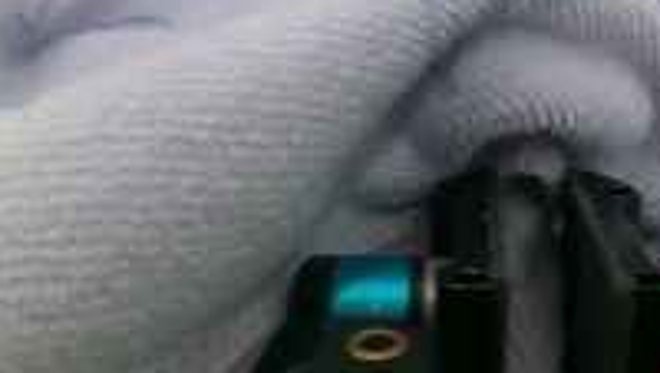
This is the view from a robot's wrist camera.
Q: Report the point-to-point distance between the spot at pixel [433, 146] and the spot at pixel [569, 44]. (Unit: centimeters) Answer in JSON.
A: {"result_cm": 2.7}
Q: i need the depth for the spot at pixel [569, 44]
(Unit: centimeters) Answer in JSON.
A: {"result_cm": 10.9}
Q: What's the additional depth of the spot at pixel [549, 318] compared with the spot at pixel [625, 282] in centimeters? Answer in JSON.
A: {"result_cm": 2.7}
